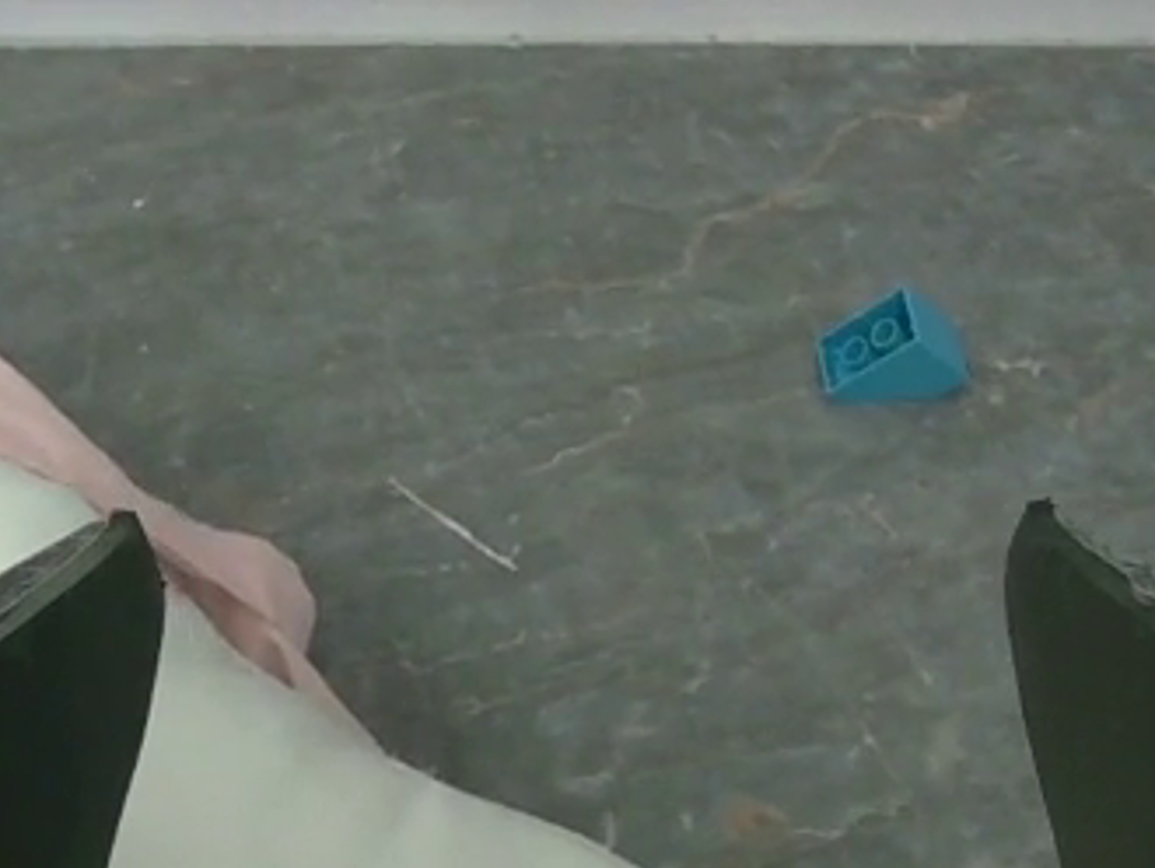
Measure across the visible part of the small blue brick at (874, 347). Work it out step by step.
Actual size ≈ 5.9 cm
Edges: (819, 352), (959, 341)
Size in the image = √((959 - 819)² + (352 - 341)²) = 140 px
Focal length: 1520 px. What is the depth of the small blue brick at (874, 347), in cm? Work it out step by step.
Depth = focal length · actual size / size in the image = 1520 · 5.9 / 140 = 64.1 cm
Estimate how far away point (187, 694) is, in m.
0.341
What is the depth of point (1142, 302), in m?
0.683
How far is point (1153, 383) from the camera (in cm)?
65.3
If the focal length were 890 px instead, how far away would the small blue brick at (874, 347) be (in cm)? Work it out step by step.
Depth = focal length · actual size / size in the image = 890 · 5.9 / 140 = 37.5 cm
